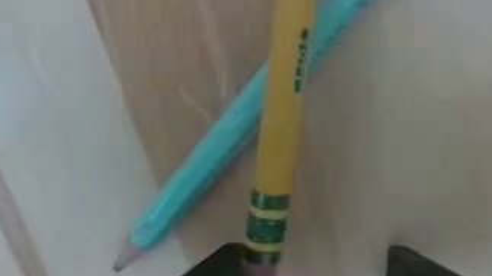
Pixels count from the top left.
fingertips → the crossed yellow pencil: 4.3 cm
